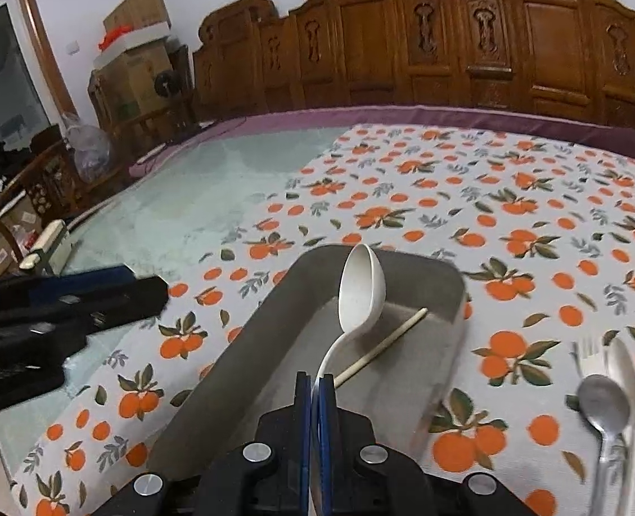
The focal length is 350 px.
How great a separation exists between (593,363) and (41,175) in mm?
1403

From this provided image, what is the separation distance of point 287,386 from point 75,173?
1.36m

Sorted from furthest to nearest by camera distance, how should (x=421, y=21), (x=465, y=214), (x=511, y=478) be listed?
1. (x=421, y=21)
2. (x=465, y=214)
3. (x=511, y=478)

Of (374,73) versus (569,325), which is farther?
(374,73)

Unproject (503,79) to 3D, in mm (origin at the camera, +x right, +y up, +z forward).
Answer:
(624, 628, 942)

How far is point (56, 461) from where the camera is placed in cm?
20.3

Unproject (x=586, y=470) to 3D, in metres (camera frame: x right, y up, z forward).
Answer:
(0.159, -0.116, 0.126)

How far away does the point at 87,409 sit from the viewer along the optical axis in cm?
24.6

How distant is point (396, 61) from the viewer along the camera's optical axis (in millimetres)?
1135

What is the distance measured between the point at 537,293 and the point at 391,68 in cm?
119.0

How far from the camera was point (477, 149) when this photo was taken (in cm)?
47.9

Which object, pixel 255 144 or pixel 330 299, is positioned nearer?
pixel 330 299

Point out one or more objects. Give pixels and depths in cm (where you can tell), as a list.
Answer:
- single pale chopstick (381, 348): 23.3 cm
- glass-topped desk (215, 184)
- metal tray (226, 364): 19.9 cm
- tablecloth (541, 212): 32.4 cm

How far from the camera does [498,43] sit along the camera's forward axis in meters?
0.90

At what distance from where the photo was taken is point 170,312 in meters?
0.33

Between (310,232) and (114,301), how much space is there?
281mm

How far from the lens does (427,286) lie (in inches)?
9.15

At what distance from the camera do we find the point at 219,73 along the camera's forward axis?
5.321 feet
